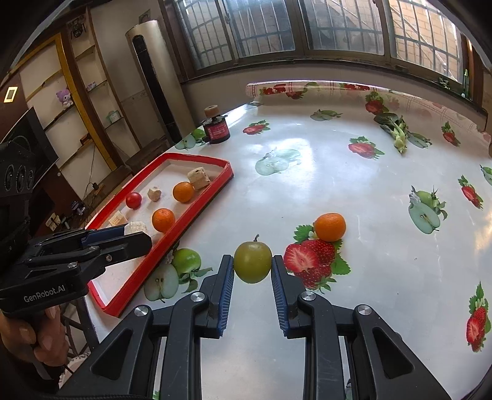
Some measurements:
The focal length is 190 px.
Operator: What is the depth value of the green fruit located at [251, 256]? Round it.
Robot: 12 cm
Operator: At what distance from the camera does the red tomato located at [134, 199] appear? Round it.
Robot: 31 cm
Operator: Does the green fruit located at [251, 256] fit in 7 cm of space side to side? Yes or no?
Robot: yes
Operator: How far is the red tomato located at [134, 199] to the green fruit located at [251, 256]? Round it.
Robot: 30 cm
